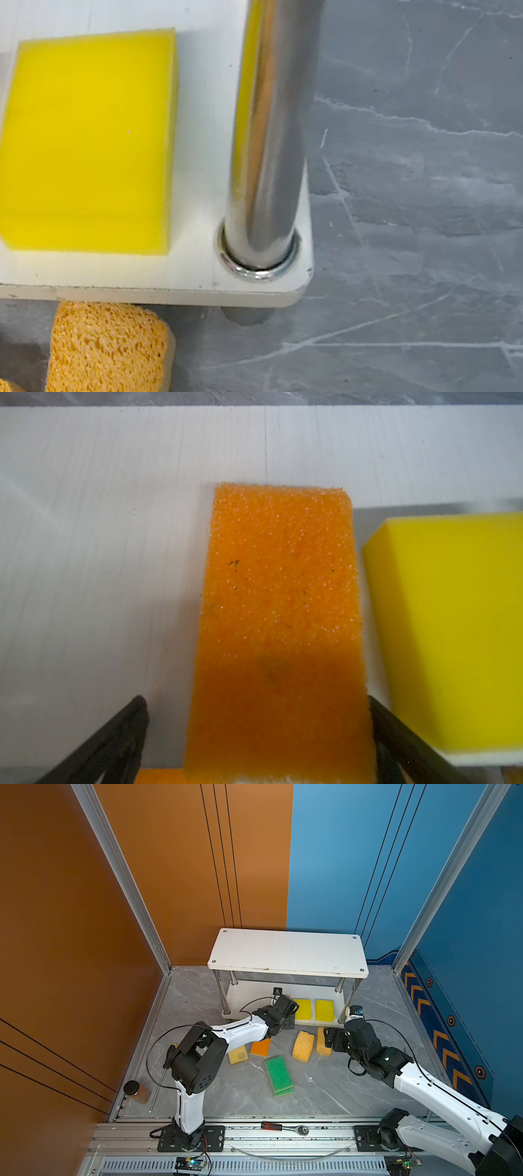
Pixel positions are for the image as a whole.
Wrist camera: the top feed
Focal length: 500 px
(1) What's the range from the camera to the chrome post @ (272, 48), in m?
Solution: 0.109
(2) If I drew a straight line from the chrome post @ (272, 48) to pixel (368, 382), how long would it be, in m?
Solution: 0.184
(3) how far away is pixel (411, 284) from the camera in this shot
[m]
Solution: 0.277
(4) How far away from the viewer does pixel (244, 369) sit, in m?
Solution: 0.247
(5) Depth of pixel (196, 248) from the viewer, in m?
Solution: 0.204
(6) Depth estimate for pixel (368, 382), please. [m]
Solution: 0.252
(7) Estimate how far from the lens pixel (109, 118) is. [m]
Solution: 0.195
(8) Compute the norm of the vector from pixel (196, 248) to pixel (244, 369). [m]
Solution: 0.075
